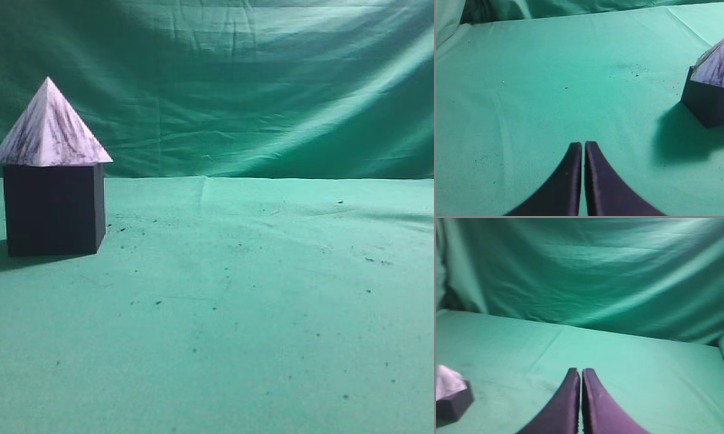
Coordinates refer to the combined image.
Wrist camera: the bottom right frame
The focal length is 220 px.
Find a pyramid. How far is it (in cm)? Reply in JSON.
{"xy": [448, 381], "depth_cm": 45.4}
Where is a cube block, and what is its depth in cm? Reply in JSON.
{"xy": [455, 404], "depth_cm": 45.4}
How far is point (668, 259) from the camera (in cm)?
67.0
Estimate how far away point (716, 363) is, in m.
0.606
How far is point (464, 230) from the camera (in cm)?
87.0
